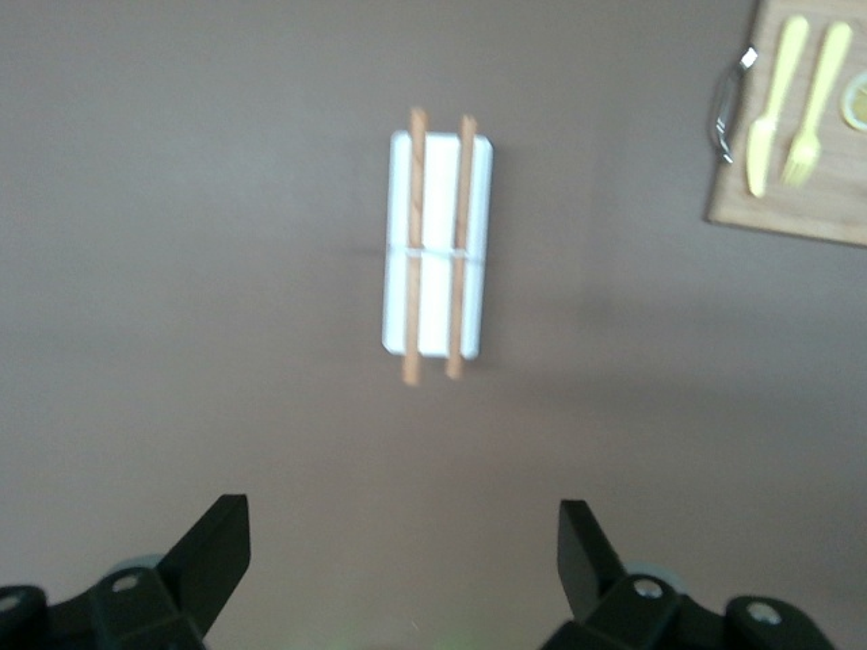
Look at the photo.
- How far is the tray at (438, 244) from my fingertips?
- 41.1 centimeters.
